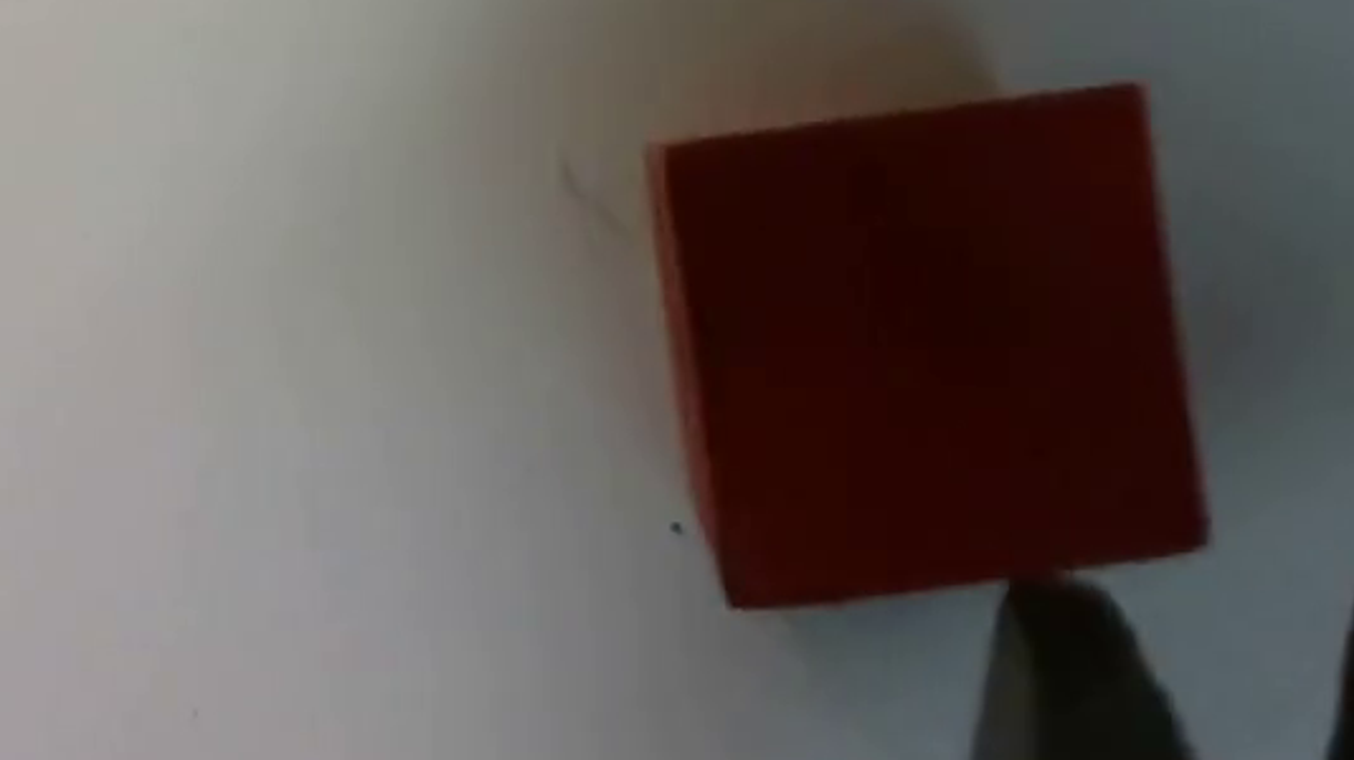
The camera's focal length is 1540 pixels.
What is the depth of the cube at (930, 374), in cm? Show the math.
Real span ≈ 4.5 cm
Endpoints: (894, 114), (960, 583)
Apparent span = √((960 - 894)² + (583 - 114)²) = 474 px
Distance from the camera = focal length × real span / apparent span = 1540 × 4.5 / 474 = 14.6 cm
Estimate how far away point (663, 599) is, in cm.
19.2
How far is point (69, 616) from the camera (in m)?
0.192
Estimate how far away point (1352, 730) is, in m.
0.121
